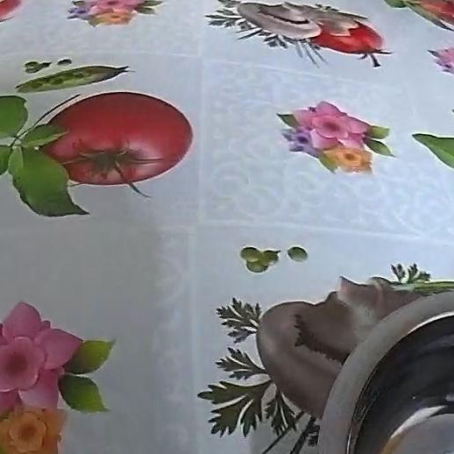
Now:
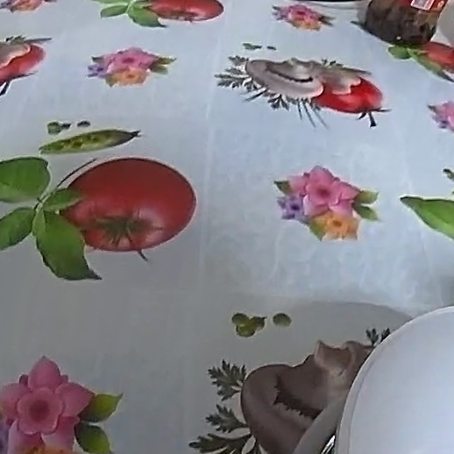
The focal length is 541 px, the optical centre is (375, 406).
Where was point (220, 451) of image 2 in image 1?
[235, 402]
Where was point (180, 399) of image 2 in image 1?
[186, 342]
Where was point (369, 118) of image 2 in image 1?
[371, 59]
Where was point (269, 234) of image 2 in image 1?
[276, 166]
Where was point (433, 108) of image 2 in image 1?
[434, 53]
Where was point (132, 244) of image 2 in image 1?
[123, 177]
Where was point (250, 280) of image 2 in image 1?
[258, 213]
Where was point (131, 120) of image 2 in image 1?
[117, 57]
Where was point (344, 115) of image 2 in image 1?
[345, 55]
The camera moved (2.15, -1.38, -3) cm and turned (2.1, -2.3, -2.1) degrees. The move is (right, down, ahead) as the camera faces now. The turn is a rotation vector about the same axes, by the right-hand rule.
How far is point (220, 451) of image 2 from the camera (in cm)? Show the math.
Same point in image 1: (235, 402)
Lens distortion: too large to triangulate
Depth by eye: about 19.8 cm
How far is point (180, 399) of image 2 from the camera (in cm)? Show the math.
Same point in image 1: (186, 342)
Lens distortion: too large to triangulate
Depth by eye: about 20.1 cm
